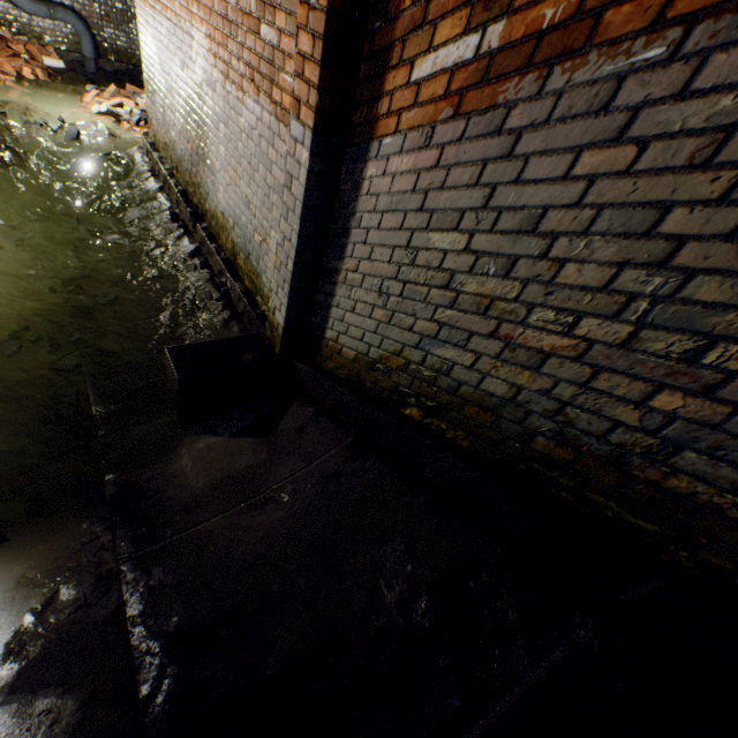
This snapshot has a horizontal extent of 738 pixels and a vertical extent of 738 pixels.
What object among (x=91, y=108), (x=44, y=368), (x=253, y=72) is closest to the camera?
(x=253, y=72)

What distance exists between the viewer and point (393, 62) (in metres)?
1.61

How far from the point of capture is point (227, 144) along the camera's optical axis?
3344 millimetres

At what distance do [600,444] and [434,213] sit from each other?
1.14 m

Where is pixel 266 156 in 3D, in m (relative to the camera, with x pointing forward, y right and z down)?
(2.78, -0.77, -1.60)

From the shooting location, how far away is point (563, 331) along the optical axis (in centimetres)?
130

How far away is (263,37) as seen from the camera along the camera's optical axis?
2406mm

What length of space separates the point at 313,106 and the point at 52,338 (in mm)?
3304

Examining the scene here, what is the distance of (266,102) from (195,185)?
2294mm

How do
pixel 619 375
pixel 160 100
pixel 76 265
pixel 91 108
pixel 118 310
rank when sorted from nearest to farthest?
pixel 619 375 → pixel 118 310 → pixel 76 265 → pixel 160 100 → pixel 91 108

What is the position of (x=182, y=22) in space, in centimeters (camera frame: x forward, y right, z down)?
(354, -179, -333)

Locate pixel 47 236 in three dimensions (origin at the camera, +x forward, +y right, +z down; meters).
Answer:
(4.48, -3.90, -1.60)

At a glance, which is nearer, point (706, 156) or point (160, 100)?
point (706, 156)

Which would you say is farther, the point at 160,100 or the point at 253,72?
the point at 160,100

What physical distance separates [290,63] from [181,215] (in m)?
3.23

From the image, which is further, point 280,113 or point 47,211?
point 47,211

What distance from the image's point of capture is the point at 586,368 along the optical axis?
127 centimetres

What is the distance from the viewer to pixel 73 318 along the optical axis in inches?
140

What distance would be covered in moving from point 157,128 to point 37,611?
6.02m

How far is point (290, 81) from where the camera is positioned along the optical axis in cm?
228

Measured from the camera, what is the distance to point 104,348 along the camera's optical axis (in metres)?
3.39

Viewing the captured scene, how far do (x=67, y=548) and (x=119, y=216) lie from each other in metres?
4.45

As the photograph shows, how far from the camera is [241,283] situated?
373cm
